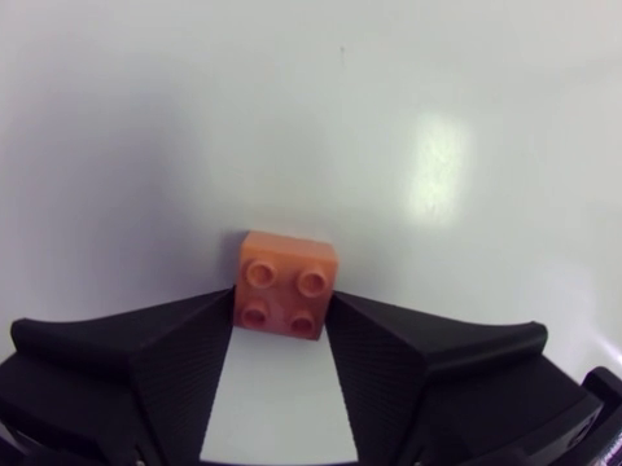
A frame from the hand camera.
Of pixel (104, 310) and pixel (486, 27), nearest the camera position is pixel (486, 27).
The orange duplo brick near (285, 281) is at a depth of 11.6cm.
Looking through the camera, pixel (100, 276) is about 11.0cm away.
The z-distance from the camera to pixel (65, 269) is 10.8cm.
Pixel (337, 224) and pixel (355, 158) sit about 2.5cm from each other.
From the viewpoint of this photo, pixel (337, 224) is 11.0cm away.
Along the camera's viewing axis, pixel (349, 334) is 9.7cm out.
